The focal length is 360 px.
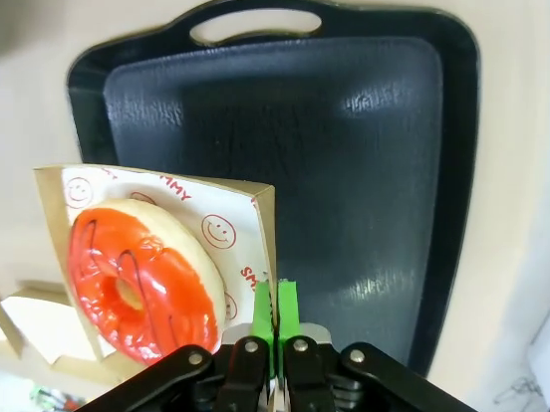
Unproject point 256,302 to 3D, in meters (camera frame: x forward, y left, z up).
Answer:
(0.126, 0.007, -0.034)

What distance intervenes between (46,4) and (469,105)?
0.327 m

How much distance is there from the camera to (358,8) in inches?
7.43

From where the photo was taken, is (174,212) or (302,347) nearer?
(302,347)

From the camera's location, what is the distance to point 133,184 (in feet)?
0.508

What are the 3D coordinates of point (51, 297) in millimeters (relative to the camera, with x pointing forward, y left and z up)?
(354, 258, -105)

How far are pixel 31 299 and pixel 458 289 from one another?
0.459 meters

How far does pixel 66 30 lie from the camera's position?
0.750ft

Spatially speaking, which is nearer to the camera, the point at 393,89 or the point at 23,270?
the point at 393,89

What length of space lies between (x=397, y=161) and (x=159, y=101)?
17.8cm

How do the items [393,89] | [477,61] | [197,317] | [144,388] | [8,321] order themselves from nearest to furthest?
[144,388] → [197,317] → [477,61] → [393,89] → [8,321]

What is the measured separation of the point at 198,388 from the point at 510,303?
34.6 centimetres

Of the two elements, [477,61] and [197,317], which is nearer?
[197,317]

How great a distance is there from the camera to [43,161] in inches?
11.23

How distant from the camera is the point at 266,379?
3.62 inches

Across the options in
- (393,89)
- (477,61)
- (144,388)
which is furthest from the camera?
(393,89)

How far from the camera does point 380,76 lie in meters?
0.226

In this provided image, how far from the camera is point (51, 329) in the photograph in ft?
1.283

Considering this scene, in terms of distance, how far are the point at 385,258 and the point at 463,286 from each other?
0.092m

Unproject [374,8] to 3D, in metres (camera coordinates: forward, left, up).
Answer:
(0.188, -0.059, 0.118)

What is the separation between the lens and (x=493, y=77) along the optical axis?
8.56 inches

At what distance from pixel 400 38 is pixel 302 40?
65 millimetres

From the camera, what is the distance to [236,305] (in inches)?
6.40
